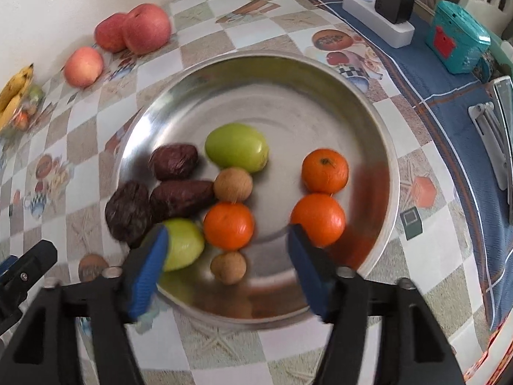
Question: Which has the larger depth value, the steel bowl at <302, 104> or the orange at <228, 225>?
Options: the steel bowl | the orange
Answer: the steel bowl

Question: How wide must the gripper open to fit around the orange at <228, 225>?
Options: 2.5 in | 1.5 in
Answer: 1.5 in

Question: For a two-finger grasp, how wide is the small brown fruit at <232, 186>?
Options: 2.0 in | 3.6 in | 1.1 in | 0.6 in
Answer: 1.1 in

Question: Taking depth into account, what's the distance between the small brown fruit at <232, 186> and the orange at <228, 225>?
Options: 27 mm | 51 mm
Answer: 27 mm

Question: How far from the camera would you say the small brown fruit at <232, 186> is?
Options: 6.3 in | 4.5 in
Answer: 6.3 in

